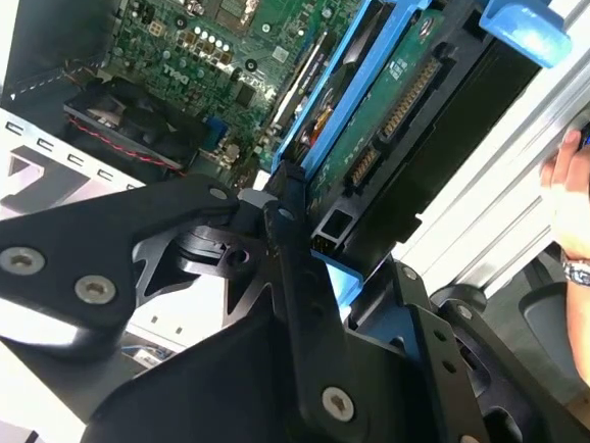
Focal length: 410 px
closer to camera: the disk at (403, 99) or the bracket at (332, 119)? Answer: Closer: the disk
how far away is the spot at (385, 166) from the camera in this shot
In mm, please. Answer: Roughly 108mm from the viewpoint.
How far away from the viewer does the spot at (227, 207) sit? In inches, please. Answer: Close to 4.3in.
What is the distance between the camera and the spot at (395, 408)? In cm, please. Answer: About 7.5cm.
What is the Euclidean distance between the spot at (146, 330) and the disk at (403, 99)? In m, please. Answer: About 0.612m, straight-line.
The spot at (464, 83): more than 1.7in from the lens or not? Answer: Yes
